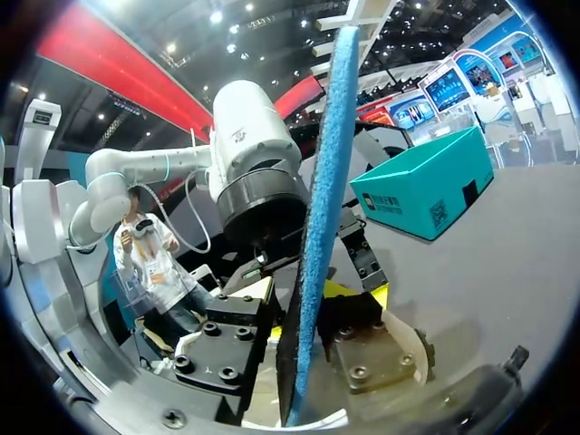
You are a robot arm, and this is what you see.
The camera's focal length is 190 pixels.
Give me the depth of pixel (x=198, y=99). Roughly 4.96 m.
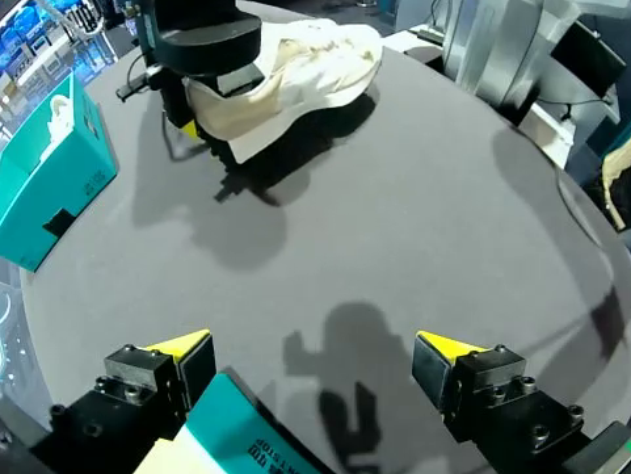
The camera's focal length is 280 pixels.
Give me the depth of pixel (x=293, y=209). Roughly 0.35 m.
